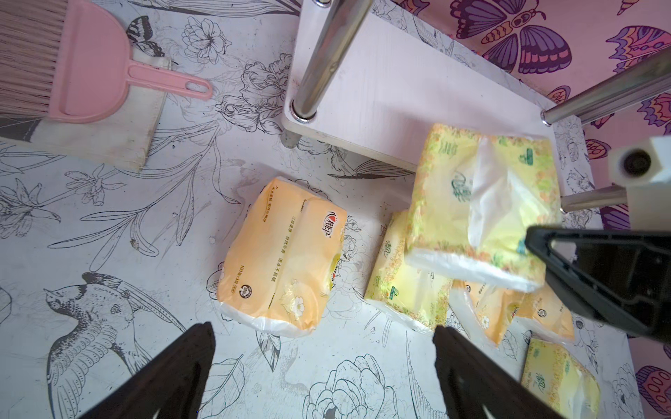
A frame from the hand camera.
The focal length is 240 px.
Prompt: Which side of the photo is the pink handle not on, right or left?
Response: Right

Prompt: If this image were mirrored left-to-right, would the pale yellow tissue pack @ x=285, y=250 then be to the right or left of the pink handle?
Response: Left

Prompt: Suppose the gripper picks items starting from the bottom of the frame and working up. Which of the pink handle or the pale yellow tissue pack does it pick first?
Response: The pale yellow tissue pack

